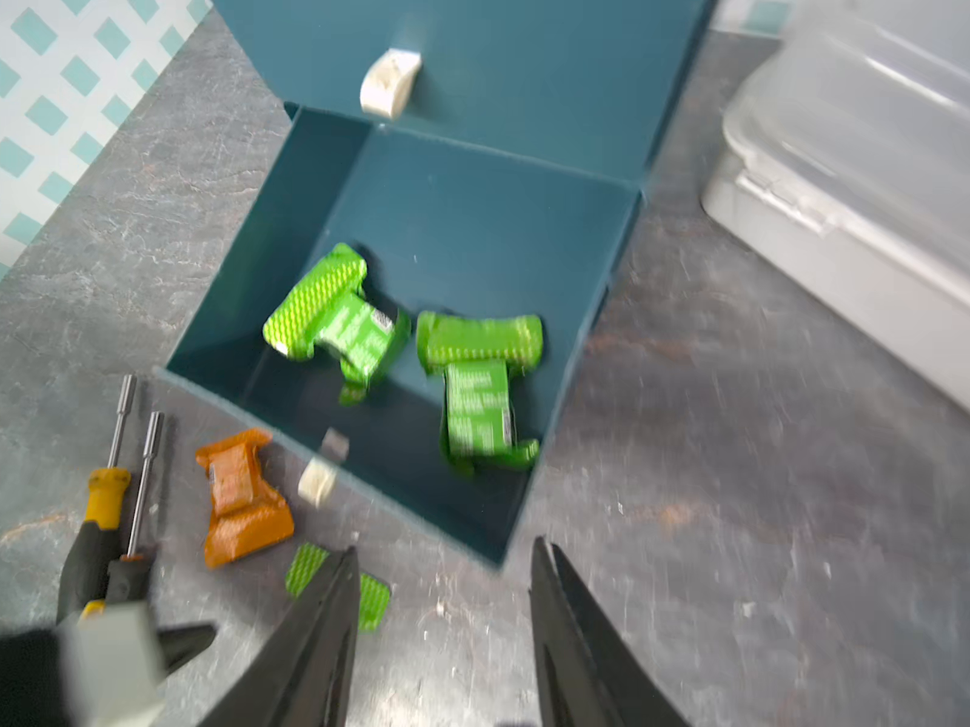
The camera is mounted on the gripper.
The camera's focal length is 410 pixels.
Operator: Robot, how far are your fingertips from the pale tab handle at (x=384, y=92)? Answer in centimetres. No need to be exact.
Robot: 15 centimetres
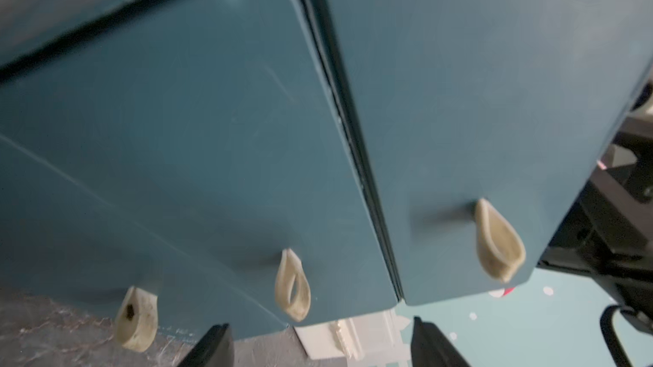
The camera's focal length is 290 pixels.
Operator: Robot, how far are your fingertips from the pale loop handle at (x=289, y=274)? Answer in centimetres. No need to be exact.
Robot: 2 centimetres
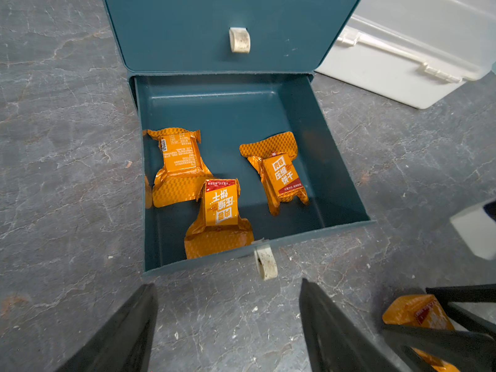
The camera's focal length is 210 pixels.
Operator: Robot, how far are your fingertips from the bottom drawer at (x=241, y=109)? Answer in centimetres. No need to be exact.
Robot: 23 centimetres
